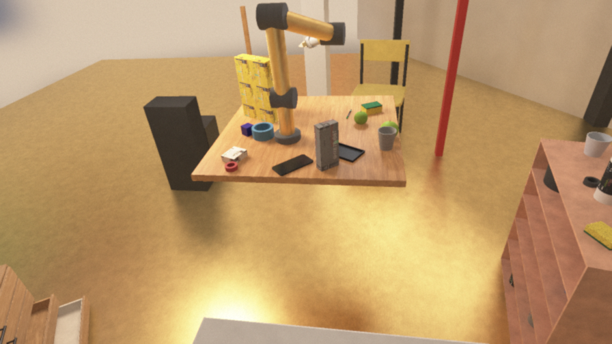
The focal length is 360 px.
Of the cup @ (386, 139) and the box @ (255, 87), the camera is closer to the cup.
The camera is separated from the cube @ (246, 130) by 1.63 metres.
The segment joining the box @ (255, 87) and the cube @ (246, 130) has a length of 0.22 metres.
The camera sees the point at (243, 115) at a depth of 1.85 metres.
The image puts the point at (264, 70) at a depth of 1.60 metres.
